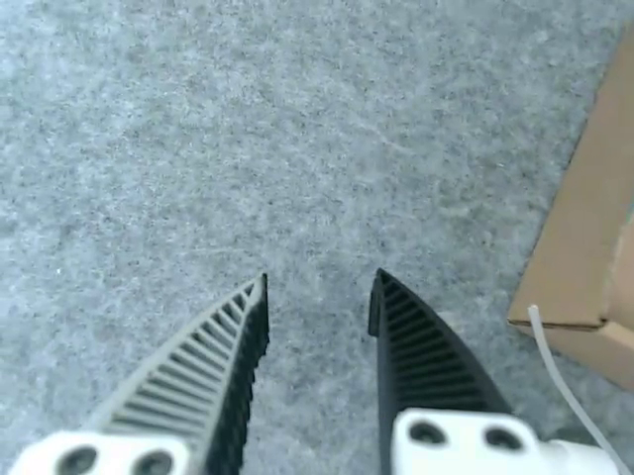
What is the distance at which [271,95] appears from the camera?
6.50 inches

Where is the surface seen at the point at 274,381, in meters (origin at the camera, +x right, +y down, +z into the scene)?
(-0.014, 0.048, 0.155)

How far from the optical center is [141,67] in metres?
0.16

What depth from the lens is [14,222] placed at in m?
0.15

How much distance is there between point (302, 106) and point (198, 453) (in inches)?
4.99

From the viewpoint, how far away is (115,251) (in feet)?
0.51

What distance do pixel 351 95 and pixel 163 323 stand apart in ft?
0.35

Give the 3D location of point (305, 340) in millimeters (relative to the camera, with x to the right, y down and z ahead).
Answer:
(-4, 34, 157)

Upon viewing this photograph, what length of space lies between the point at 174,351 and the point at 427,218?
104mm

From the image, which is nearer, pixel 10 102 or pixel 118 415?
pixel 118 415

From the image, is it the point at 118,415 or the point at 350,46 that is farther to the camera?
the point at 350,46

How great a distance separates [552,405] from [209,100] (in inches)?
6.53

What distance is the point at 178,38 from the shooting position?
0.17 meters

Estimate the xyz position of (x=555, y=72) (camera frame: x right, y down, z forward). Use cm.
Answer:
(9.3, -6.6, 17.4)

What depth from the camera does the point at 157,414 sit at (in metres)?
0.08

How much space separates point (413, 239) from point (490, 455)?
10.0 centimetres

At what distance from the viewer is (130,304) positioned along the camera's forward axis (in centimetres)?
15.4

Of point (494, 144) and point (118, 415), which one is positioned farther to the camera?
point (494, 144)

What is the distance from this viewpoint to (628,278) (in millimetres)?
167

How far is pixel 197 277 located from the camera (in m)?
0.16

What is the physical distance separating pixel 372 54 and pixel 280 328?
107 mm
